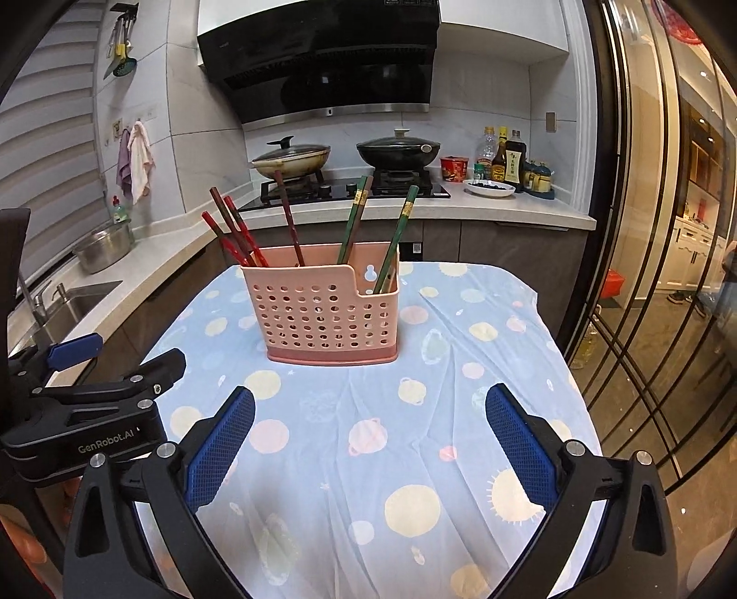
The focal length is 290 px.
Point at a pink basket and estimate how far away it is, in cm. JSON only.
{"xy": [318, 313], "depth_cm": 33.0}
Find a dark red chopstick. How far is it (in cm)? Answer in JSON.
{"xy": [293, 227], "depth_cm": 33.5}
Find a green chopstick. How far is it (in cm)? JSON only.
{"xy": [413, 190], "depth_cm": 31.1}
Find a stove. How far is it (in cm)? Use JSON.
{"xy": [390, 184], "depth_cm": 99.8}
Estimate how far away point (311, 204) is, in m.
0.875
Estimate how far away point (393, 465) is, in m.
0.254
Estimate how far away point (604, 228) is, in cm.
75.3
